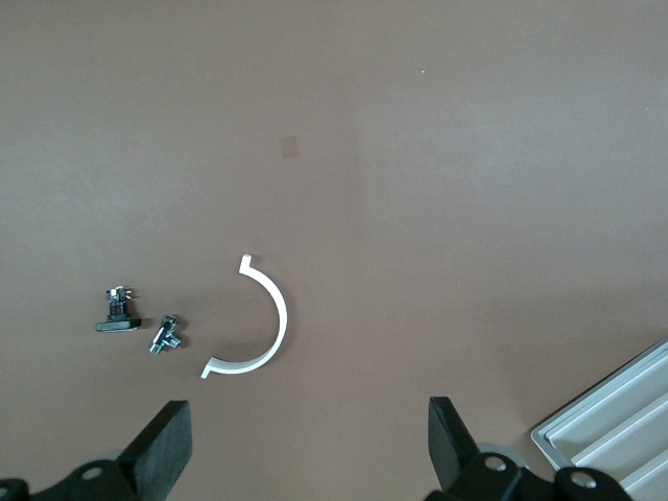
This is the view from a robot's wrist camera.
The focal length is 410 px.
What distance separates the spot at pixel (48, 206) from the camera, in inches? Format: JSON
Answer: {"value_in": 23.4}
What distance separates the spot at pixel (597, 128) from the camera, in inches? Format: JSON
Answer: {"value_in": 22.5}
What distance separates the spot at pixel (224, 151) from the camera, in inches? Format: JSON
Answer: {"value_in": 22.9}
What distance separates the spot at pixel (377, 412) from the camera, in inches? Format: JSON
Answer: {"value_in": 24.5}
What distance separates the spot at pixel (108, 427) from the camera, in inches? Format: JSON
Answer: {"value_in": 24.8}
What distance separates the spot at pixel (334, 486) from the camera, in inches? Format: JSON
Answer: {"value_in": 25.1}
